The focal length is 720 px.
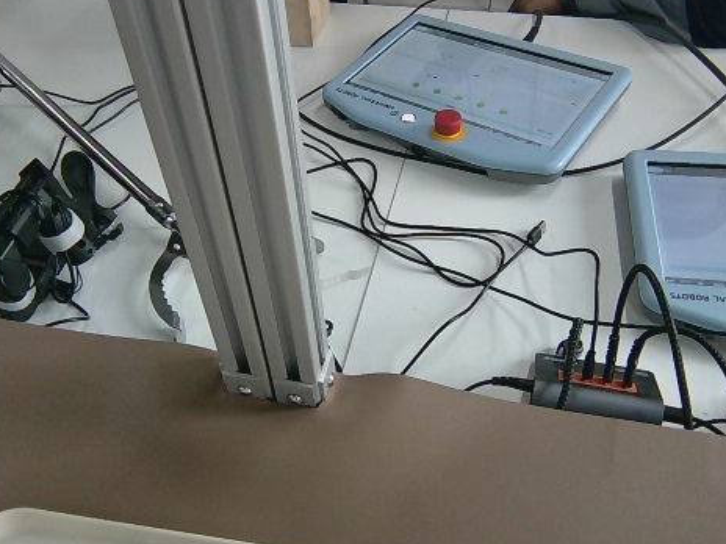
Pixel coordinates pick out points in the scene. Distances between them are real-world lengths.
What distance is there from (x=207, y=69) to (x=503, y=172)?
0.50m

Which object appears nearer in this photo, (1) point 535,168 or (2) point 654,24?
(1) point 535,168

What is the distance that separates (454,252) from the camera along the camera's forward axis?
69.6cm

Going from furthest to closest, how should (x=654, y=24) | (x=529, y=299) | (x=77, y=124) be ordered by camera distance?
1. (x=654, y=24)
2. (x=77, y=124)
3. (x=529, y=299)

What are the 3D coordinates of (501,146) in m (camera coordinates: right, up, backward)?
(0.144, 0.131, -0.755)

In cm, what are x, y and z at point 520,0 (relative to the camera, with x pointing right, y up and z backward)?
(23.6, 40.8, -109.3)

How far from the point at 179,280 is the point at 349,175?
22.2 centimetres

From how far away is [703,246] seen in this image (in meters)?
0.65

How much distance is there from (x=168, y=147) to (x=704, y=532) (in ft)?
1.13

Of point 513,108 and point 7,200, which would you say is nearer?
point 7,200

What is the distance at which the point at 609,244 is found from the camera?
694 mm

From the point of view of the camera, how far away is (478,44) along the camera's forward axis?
0.90 m

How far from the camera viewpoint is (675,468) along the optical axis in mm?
421

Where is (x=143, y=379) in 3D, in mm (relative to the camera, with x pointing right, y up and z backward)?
(-146, -71, -479)

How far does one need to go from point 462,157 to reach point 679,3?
408 millimetres

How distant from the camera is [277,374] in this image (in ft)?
1.46

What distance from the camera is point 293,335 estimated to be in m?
0.41

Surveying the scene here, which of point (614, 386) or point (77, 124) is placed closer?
point (614, 386)

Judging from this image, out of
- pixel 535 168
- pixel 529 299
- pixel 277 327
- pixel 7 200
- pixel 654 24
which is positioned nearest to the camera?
pixel 277 327

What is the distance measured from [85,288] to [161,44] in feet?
1.45

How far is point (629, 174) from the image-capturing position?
2.365ft

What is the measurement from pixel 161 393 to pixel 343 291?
23.7cm

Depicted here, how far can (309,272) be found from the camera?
1.285ft
